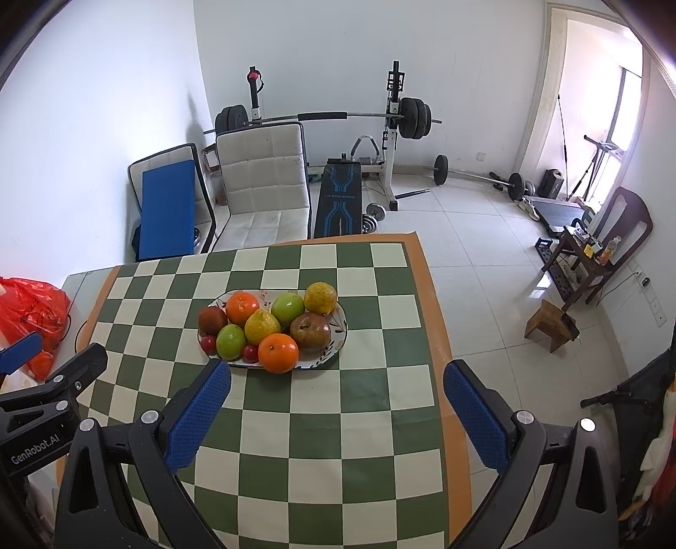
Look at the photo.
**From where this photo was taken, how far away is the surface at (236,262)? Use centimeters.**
57.6 centimeters.

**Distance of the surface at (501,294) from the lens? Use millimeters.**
1388 millimeters.

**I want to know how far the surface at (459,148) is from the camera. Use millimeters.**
2030 millimeters.

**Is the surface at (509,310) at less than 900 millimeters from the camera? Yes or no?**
No.

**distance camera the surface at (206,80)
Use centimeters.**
142.2 centimeters.

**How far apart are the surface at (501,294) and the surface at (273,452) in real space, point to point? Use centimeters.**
155.6 centimeters.

